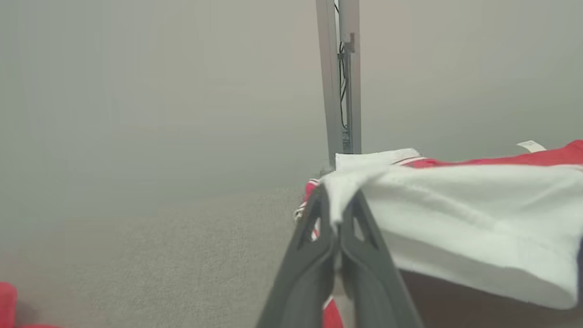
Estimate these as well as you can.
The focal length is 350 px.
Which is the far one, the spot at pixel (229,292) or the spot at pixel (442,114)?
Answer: The spot at pixel (442,114), it's more distant.
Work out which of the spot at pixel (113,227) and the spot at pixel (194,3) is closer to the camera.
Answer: Closer: the spot at pixel (113,227)
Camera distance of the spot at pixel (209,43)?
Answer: Its depth is about 62.4 cm.
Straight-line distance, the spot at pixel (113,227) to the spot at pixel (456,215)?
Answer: It's about 40.4 cm.
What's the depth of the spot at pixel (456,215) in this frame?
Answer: Roughly 10.7 cm.
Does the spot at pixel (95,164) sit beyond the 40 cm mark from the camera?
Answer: Yes.
